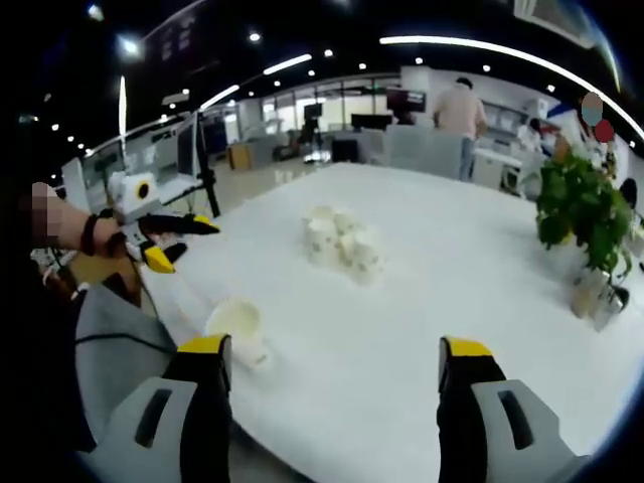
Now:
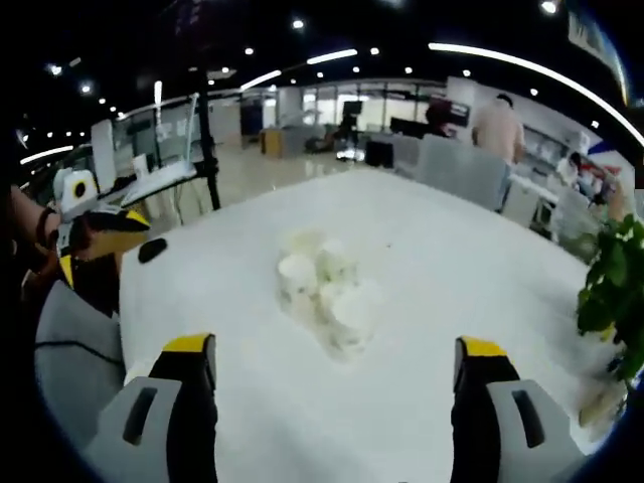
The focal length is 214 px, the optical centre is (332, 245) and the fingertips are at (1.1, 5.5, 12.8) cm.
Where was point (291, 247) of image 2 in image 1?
[311, 215]
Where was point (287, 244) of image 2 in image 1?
[307, 214]
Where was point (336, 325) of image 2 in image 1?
[361, 250]
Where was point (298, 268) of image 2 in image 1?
[323, 225]
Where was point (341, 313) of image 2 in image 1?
[363, 239]
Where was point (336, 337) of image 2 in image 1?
[361, 261]
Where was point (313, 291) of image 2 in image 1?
[336, 241]
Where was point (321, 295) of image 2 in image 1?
[342, 243]
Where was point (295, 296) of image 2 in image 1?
[324, 245]
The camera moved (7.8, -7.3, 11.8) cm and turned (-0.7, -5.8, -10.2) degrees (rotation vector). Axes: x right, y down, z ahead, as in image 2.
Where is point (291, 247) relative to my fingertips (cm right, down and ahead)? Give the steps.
Match in image 1: (311, 215)
Lens distortion: small
Corrected for the turn = (311, 215) rotated by (0.7, 5.8, 10.2) degrees = (338, 211)
Disparity in x = 338 - 291 = 47 px
Pixels from centre = 338 - 332 = 6 px
Depth = (focal length × move right - pixels from centre × move ahead) / disparity = (214 × 7.8 - 6 × 11.8) / 47 = (1669.2 - 70.8) / 47 = 1598.4 / 47 = 34.0 cm
Right of the camera ≈ -6.7 cm
Down from the camera ≈ 0.3 cm
Offset = (right, down, depth) - fingertips = (-6.7, 0.3, 34.0) - (1.1, 5.5, 12.8) = (-7.8, -5.2, 21.2) cm
Would the fingertips close on that exact spot? no
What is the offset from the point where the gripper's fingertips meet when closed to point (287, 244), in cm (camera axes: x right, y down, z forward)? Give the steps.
Match in image 1: (307, 214)
Lens distortion: small
Corrected for the turn = (307, 214) rotated by (0.7, 5.8, 10.2) degrees = (335, 210)
Disparity in x = 335 - 287 = 48 px
Pixels from centre = 335 - 332 = 3 px
Depth = (focal length × move right - pixels from centre × move ahead) / disparity = (214 × 7.8 - 3 × 11.8) / 48 = (1669.2 - 35.4) / 48 = 1633.8 / 48 = 34.0 cm
Right of the camera ≈ -7.4 cm
Down from the camera ≈ -0.2 cm
Offset = (right, down, depth) - fingertips = (-7.4, -0.2, 34.0) - (1.1, 5.5, 12.8) = (-8.5, -5.7, 21.2) cm
Would the fingertips close on that exact spot? no
